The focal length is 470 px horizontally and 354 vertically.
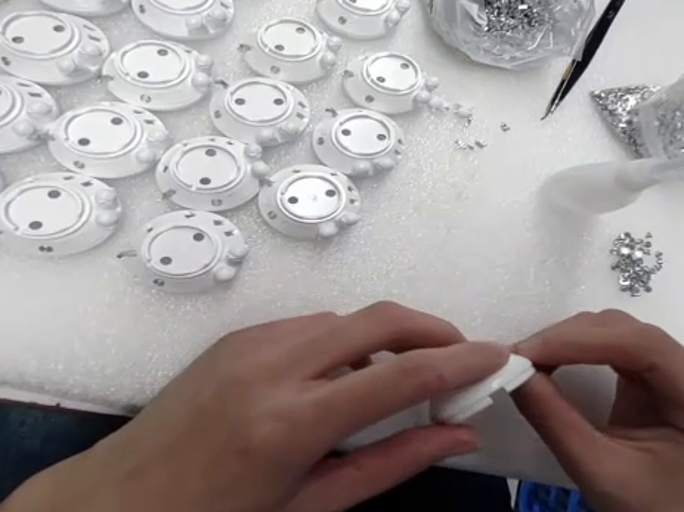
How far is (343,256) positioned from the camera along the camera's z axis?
0.217 metres

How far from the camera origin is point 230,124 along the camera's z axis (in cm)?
20.2

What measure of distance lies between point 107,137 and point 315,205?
8.9cm

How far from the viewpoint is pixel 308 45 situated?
20.1 cm

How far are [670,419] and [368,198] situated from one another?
15.6 centimetres

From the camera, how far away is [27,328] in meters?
0.201

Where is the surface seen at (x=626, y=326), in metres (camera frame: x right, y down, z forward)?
(0.093, 0.031, 0.151)

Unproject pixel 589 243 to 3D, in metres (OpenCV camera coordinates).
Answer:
(0.127, -0.008, 0.229)

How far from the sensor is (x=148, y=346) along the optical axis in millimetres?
206

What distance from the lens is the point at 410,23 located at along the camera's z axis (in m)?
0.226

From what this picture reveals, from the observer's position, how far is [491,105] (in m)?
0.227

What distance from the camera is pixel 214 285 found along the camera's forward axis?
0.208 metres

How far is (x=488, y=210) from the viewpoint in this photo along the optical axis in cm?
22.5

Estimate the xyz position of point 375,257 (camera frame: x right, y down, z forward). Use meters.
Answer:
(0.016, 0.000, 0.218)
